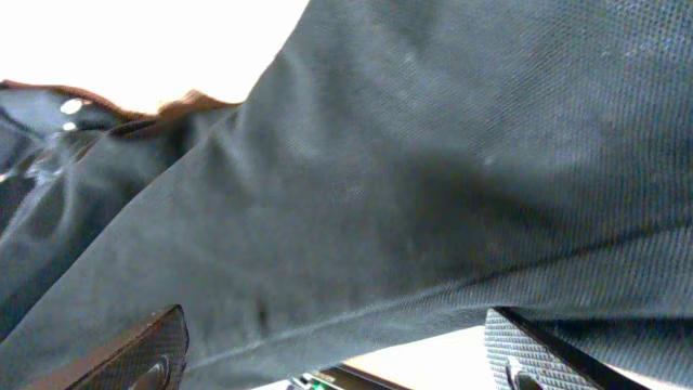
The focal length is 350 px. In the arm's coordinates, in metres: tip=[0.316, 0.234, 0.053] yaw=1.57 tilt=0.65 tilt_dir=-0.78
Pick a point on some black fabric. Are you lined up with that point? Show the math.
Black fabric: at (439, 177)
Going straight down, the gripper lands at: (387, 241)
Offset right in the picture ≈ 0.008 m
Offset up in the picture ≈ 0.021 m
Picture right, in the arm's axes = (cos(yaw), sin(yaw)) = (cos(1.57), sin(1.57)) = (0.001, 1.000)
Picture up, in the arm's axes = (-sin(yaw), cos(yaw)) = (-1.000, 0.001)
Move = offset right * picture right + offset up * picture up = 0.008 * (0.001, 1.000) + 0.021 * (-1.000, 0.001) = (-0.021, 0.008) m
New position = tip + move = (0.316, 0.234) + (-0.021, 0.008) = (0.295, 0.242) m
Distance to move = sqrt((-0.021)^2 + 0.008^2) = 0.022 m
Lined up (within 0.02 m)? 0.022 >= 0.02, so no
